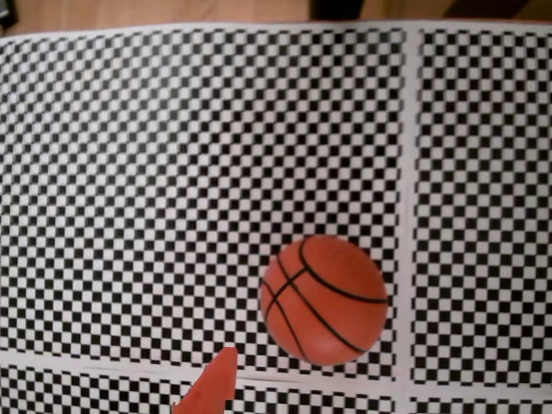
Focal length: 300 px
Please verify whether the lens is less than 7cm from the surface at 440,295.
No
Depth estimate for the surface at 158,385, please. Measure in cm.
18.1cm
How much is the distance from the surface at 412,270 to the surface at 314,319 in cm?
8.3cm
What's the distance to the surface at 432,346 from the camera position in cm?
17.0cm
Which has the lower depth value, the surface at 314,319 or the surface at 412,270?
The surface at 314,319
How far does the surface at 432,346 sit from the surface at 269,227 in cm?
11.5cm
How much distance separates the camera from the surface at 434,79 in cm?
17.2cm
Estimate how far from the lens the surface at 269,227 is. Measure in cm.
17.7cm
